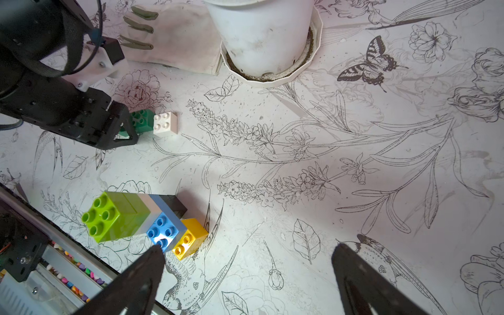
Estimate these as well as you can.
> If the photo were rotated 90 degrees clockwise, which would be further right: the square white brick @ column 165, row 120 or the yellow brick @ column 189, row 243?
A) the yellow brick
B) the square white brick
B)
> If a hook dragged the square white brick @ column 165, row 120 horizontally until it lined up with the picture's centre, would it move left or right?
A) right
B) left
A)
